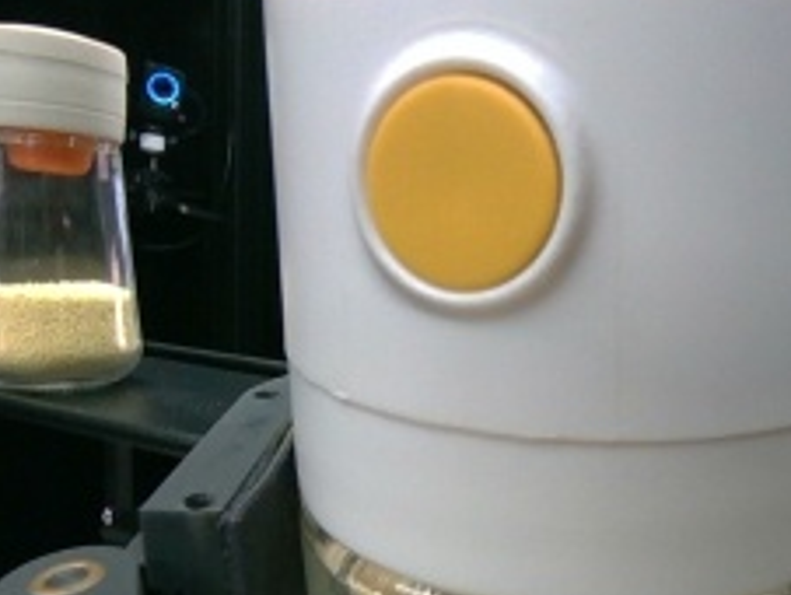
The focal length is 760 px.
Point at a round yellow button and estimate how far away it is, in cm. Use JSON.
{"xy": [463, 176], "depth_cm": 5.2}
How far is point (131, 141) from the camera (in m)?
1.254
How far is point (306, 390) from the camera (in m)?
0.068
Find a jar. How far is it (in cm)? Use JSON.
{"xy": [50, 316], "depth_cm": 27.4}
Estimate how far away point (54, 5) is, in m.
1.166
